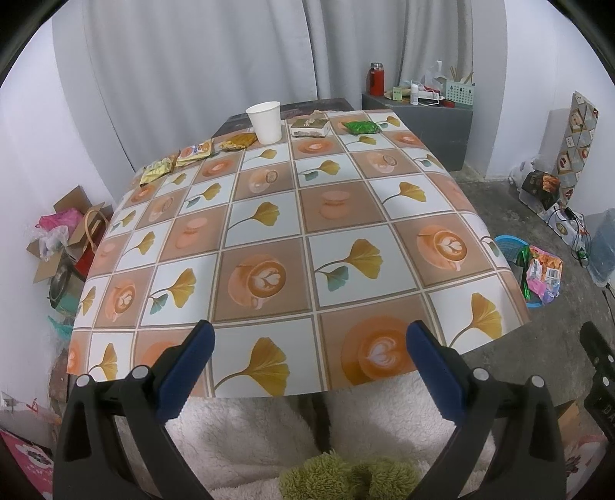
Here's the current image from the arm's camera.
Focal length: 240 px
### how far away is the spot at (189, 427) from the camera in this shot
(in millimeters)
roughly 172 millimetres

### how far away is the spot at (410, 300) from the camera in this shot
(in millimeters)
roughly 195 millimetres

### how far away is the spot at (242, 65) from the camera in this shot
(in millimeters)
roughly 813 millimetres

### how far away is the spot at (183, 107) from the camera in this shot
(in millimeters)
roughly 889 millimetres

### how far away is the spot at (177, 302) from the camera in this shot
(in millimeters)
roughly 225 millimetres

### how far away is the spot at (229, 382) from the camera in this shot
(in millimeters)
roughly 172 millimetres

